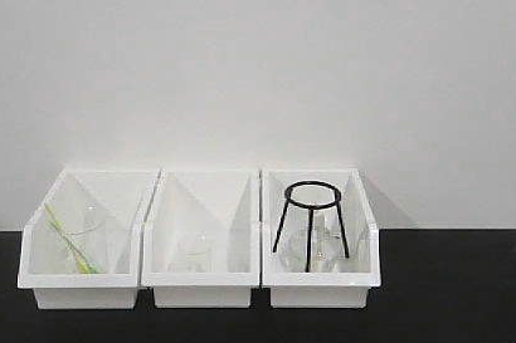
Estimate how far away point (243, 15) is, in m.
0.893
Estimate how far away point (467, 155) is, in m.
0.987
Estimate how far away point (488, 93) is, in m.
0.951
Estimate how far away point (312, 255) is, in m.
0.914
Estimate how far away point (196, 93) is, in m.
0.939
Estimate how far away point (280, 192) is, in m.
0.993
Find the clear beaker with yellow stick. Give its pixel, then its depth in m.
(84, 239), 0.994 m
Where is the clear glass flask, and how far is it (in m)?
(325, 245), 0.913 m
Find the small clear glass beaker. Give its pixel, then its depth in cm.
(195, 246), 97.2 cm
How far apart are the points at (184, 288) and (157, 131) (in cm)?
27.0
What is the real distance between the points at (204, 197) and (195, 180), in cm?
3.3
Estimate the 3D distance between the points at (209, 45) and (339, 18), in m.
0.193
